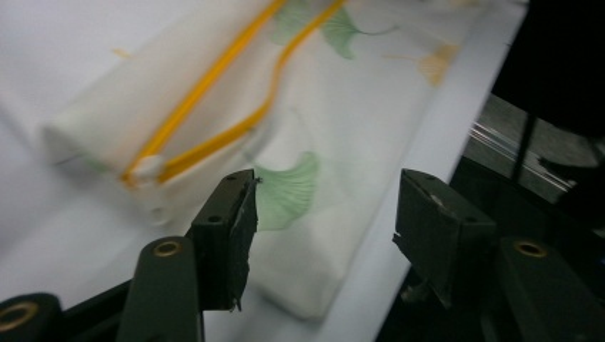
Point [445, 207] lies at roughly 0.08 meters from the camera.
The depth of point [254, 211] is 0.10 meters.
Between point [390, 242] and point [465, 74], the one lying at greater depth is point [465, 74].
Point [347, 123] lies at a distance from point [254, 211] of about 0.09 meters.
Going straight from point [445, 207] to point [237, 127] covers 0.10 meters.
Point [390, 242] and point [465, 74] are 0.14 meters apart.
